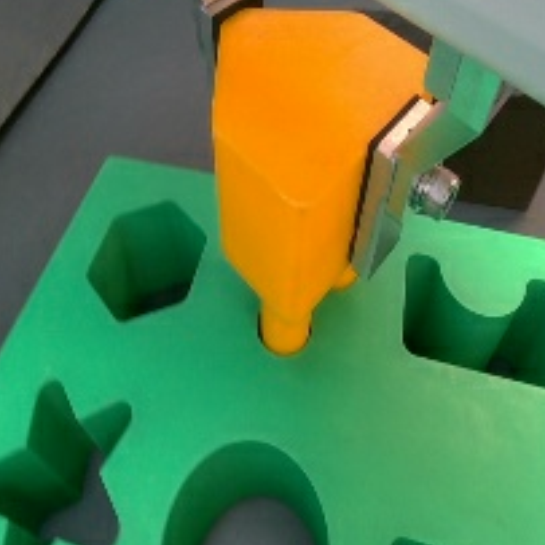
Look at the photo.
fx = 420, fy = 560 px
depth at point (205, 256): 0.188 m
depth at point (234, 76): 0.123 m
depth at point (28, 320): 0.176 m
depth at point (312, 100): 0.118 m
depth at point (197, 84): 0.335 m
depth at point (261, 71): 0.123 m
